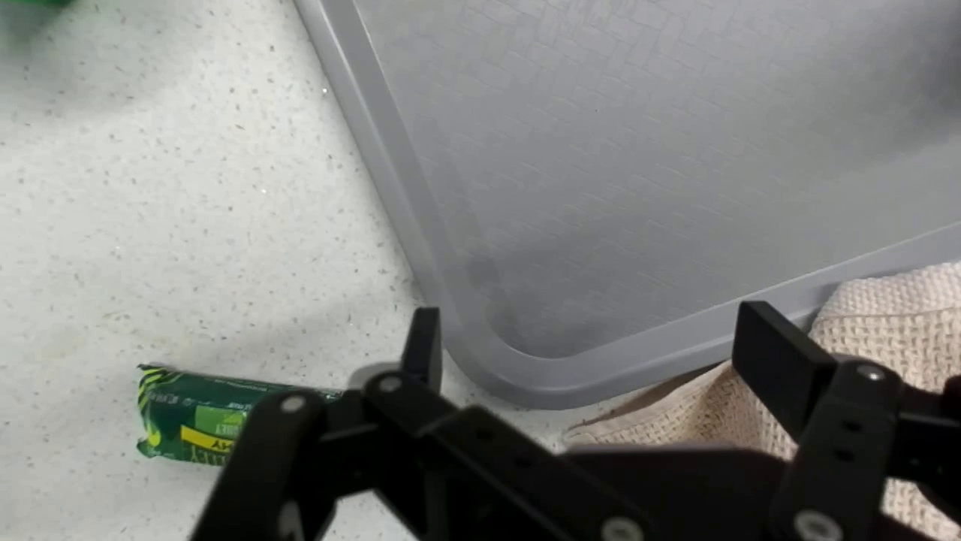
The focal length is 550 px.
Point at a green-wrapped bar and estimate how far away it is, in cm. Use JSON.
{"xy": [195, 413], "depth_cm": 26.3}
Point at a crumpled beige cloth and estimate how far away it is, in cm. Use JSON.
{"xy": [893, 330], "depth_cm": 22.4}
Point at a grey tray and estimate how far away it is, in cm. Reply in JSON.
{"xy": [638, 150], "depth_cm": 24.9}
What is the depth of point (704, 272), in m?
0.264
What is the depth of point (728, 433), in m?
0.274
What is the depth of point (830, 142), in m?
0.246
